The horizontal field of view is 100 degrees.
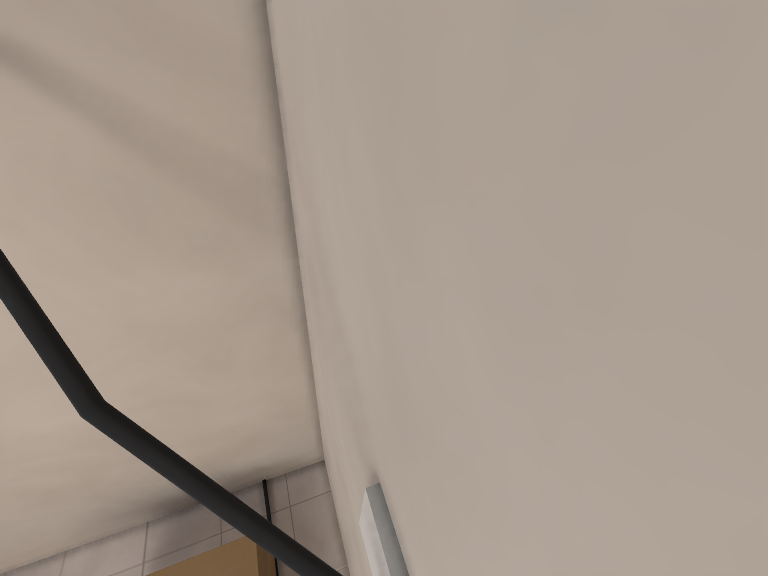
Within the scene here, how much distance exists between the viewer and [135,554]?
1369 millimetres

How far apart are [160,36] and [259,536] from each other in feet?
1.833

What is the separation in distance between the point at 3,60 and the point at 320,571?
0.634 meters

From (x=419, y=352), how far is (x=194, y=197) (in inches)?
22.00

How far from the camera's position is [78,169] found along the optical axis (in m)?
0.466

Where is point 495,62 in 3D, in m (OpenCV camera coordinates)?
(0.024, -0.049, 0.070)

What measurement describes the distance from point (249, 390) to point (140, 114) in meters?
0.796

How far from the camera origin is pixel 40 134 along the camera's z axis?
426 mm

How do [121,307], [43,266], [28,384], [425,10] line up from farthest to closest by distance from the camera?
1. [28,384]
2. [121,307]
3. [43,266]
4. [425,10]

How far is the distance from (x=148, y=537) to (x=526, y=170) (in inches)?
80.38

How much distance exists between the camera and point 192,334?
76.3 centimetres

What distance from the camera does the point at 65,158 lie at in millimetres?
452

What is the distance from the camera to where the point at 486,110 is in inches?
2.95

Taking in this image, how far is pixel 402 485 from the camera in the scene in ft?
0.716

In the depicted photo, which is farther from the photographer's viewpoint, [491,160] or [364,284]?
[364,284]

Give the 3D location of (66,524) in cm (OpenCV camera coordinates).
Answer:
(-117.9, 87.8, 119.9)

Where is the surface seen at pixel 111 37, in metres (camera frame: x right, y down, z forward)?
(-0.327, -0.301, 0.388)

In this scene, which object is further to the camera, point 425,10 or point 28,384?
point 28,384

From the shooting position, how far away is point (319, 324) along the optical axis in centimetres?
55.5

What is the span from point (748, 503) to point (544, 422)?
0.035 meters

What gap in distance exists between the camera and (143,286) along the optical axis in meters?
0.632

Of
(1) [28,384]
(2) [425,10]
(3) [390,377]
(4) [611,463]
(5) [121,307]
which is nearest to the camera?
(4) [611,463]

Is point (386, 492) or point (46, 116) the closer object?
point (386, 492)
